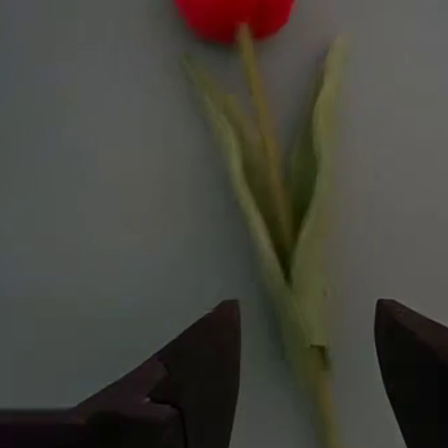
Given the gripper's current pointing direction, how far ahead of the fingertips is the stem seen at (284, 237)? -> The stem seen at (284, 237) is 5 cm ahead.
